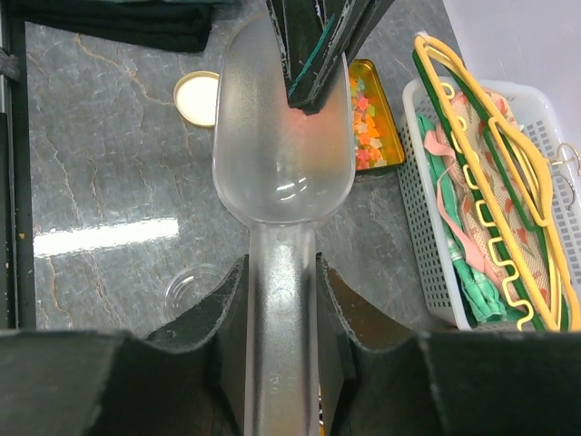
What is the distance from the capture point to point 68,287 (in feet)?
1.265

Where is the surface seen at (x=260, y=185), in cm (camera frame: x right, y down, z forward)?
(-1.2, -1.4, 14.5)

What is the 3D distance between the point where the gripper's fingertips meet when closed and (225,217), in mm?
318

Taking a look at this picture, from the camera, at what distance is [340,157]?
0.497 ft

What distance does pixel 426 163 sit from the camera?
0.434 metres

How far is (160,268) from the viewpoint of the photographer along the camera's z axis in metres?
0.417

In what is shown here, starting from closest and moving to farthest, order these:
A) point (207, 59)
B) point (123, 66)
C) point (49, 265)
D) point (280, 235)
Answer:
point (280, 235) → point (49, 265) → point (123, 66) → point (207, 59)

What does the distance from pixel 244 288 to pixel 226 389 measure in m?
0.044

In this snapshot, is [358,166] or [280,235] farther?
[358,166]

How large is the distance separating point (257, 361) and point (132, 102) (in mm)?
442

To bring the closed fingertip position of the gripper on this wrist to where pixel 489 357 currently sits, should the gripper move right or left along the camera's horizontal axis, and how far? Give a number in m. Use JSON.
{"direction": "right", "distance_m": 0.021}

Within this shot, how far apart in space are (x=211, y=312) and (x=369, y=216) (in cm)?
44.6

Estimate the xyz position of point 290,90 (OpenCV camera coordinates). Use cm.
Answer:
(0.1, -6.1, 16.9)

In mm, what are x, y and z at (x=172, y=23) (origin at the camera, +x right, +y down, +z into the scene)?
(-159, -267, 480)

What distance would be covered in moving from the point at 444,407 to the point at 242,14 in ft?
2.040

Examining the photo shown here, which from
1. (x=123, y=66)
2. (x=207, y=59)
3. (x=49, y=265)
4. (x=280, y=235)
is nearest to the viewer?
(x=280, y=235)

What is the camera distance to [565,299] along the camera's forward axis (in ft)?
1.409

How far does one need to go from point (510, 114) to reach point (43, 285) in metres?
0.648

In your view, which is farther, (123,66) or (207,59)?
(207,59)

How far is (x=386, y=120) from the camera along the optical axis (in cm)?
52.2

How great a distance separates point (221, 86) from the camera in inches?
6.28

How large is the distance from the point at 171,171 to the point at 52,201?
13.7 cm

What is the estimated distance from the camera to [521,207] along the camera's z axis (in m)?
0.455

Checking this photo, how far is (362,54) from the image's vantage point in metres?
0.596

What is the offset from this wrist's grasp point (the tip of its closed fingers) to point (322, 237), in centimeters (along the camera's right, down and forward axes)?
(4.8, 0.5, 33.7)

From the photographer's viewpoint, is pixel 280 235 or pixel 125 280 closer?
pixel 280 235

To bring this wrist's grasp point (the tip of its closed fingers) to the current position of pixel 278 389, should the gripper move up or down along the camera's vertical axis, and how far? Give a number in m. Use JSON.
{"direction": "down", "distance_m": 0.036}
